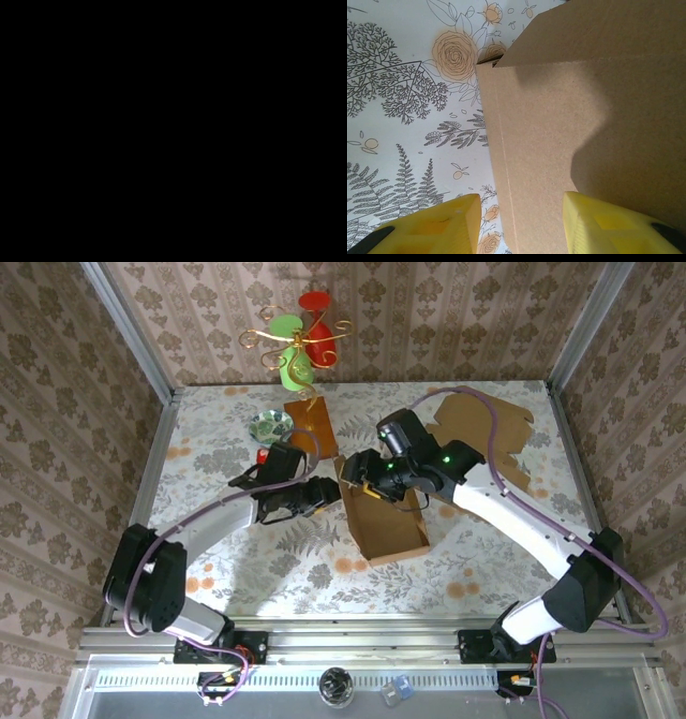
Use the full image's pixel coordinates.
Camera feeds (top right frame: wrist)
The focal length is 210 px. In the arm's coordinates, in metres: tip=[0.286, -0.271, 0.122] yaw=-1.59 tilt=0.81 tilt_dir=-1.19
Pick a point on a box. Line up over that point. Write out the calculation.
Box: pixel (559, 106)
Where the gripper would land: (432, 155)
Gap right in the picture ≈ 0.024 m
Gap up in the picture ≈ 0.042 m
Picture right, in the arm's axes = (cos(yaw), sin(yaw)) = (cos(-1.59), sin(-1.59)) = (-0.019, -1.000)
Picture up, in the arm's axes = (-sin(yaw), cos(yaw)) = (1.000, -0.019)
Move = gap right × picture right + gap up × picture up = 0.024 × (-0.019, -1.000) + 0.042 × (1.000, -0.019) = (0.042, -0.025) m
Target = tip + move = (0.286, -0.271) + (0.042, -0.025) = (0.328, -0.296) m
Length of the move = √(0.042² + (-0.025)²) = 0.049 m
Lined up to begin with (within 0.02 m)? 0.049 ≥ 0.02, so no
